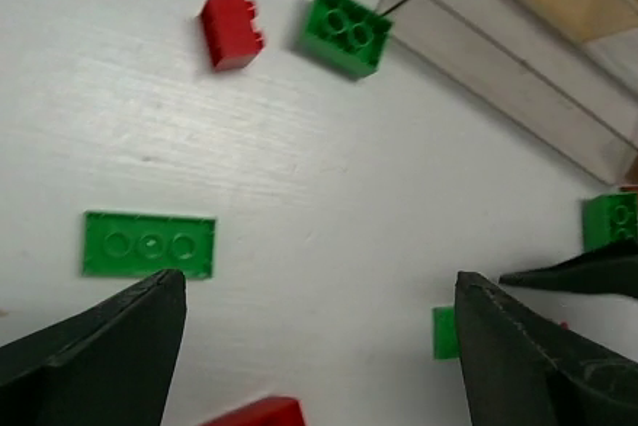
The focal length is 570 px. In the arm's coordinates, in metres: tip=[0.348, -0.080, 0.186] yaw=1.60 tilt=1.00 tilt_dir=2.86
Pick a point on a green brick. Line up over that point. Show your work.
Green brick: pixel (124, 243)
Spot straight below the gripper: (198, 263)
Error right in the picture ≈ -0.038 m
Error up in the picture ≈ 0.011 m
Picture right, in the arm's axes = (cos(yaw), sin(yaw)) = (cos(1.60), sin(1.60)) = (-0.029, 1.000)
Picture up, in the arm's axes = (-sin(yaw), cos(yaw)) = (-1.000, -0.029)
Move = error right × picture right + error up × picture up = -0.038 × (-0.029, 1.000) + 0.011 × (-1.000, -0.029) = (-0.010, -0.038) m
New position = tip + move = (0.348, -0.080) + (-0.010, -0.038) = (0.338, -0.118) m
Distance to move = √((-0.010)² + (-0.038)²) = 0.039 m
Lined up before the move (within 0.02 m)? 0.039 ≥ 0.02, so no
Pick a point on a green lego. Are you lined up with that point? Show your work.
Green lego: pixel (612, 214)
Spot straight below the gripper: (198, 263)
Error right in the picture ≈ 0.277 m
Error up in the picture ≈ 0.031 m
Picture right, in the arm's axes = (cos(yaw), sin(yaw)) = (cos(1.60), sin(1.60)) = (-0.029, 1.000)
Picture up, in the arm's axes = (-sin(yaw), cos(yaw)) = (-1.000, -0.029)
Move = error right × picture right + error up × picture up = 0.277 × (-0.029, 1.000) + 0.031 × (-1.000, -0.029) = (-0.039, 0.276) m
New position = tip + move = (0.348, -0.080) + (-0.039, 0.276) = (0.309, 0.196) m
Distance to move = √((-0.039)² + 0.276²) = 0.279 m
Lined up (within 0.02 m)? 0.279 ≥ 0.02, so no
